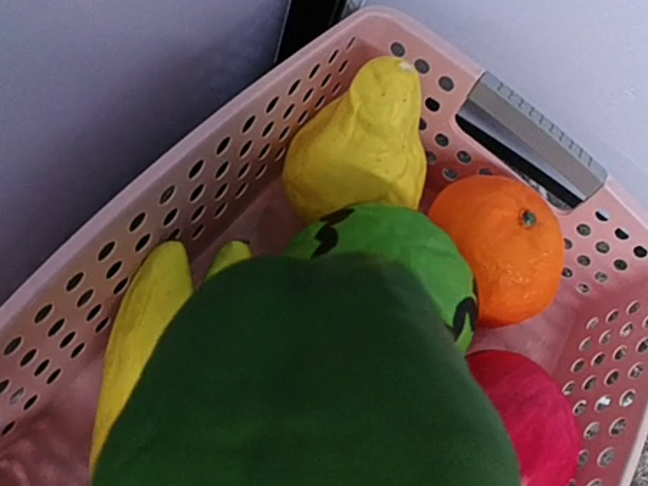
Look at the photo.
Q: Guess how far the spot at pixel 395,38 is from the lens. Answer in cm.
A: 22.8
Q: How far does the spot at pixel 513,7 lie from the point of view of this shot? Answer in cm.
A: 26.5
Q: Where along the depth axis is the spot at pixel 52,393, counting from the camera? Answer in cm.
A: 17.9
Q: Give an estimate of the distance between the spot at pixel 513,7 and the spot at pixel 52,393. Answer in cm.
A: 32.2
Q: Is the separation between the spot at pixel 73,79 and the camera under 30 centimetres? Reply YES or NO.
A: YES
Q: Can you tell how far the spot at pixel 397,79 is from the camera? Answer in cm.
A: 19.8
